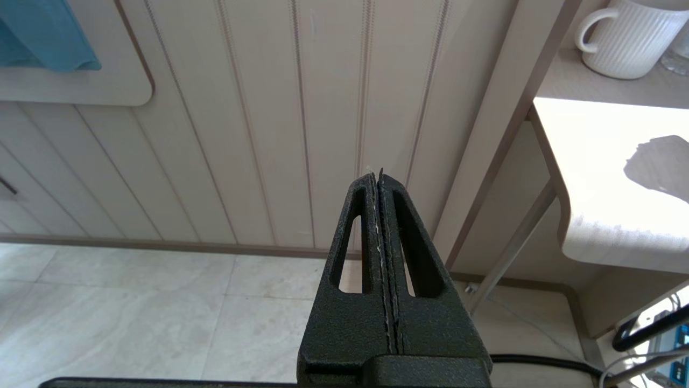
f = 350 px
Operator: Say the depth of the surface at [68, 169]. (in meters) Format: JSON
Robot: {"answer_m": 0.912}
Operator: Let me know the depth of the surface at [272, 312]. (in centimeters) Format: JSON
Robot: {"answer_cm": 100.6}
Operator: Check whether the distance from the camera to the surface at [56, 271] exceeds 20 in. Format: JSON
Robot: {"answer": true}
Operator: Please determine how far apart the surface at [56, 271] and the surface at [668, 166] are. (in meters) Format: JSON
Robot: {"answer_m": 1.500}
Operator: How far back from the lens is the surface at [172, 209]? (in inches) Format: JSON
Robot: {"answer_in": 39.2}
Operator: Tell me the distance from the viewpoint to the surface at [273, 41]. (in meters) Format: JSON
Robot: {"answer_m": 0.609}
